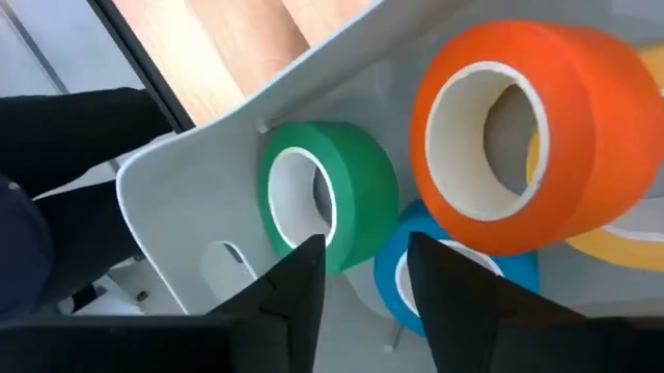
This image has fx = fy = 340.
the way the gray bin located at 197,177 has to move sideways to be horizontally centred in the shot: right.
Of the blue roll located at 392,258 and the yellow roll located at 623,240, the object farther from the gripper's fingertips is the yellow roll.
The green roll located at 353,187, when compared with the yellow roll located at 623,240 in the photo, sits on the left.
